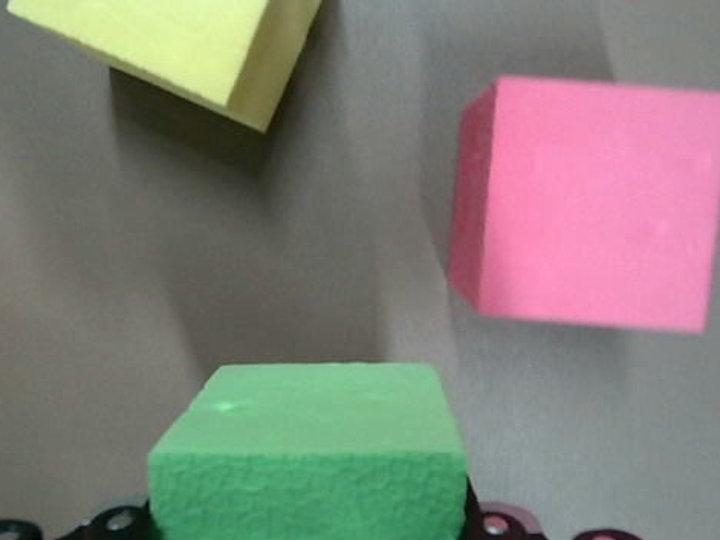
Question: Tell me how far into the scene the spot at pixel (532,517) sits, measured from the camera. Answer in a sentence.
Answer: The photo places the spot at pixel (532,517) at a depth of 8.7 inches.

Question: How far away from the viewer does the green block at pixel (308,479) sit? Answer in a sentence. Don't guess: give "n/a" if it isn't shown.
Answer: From where the picture was taken, the green block at pixel (308,479) is about 4.5 inches away.

